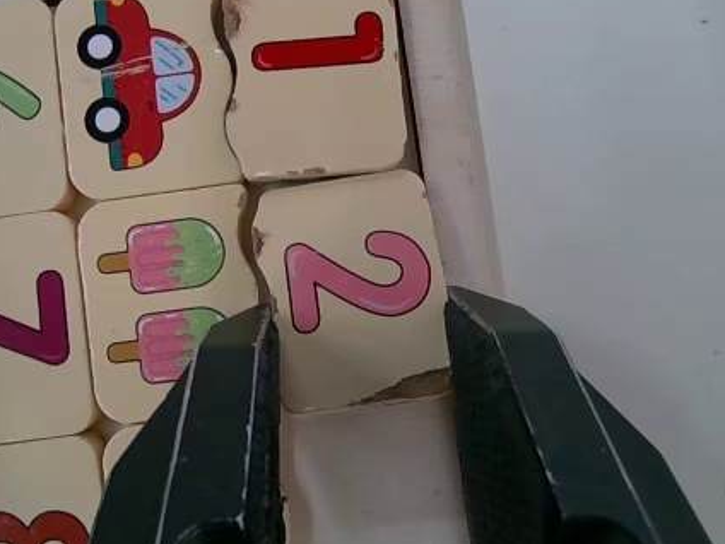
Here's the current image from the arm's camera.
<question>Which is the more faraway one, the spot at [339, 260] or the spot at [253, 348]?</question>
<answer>the spot at [339, 260]</answer>
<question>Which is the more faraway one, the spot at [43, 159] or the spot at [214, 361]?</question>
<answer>the spot at [43, 159]</answer>
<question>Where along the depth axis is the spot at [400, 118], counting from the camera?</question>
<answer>approx. 10.8 cm</answer>
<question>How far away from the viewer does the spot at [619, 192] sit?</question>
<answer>approx. 11.5 cm</answer>
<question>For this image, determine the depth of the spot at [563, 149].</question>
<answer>approx. 11.4 cm</answer>
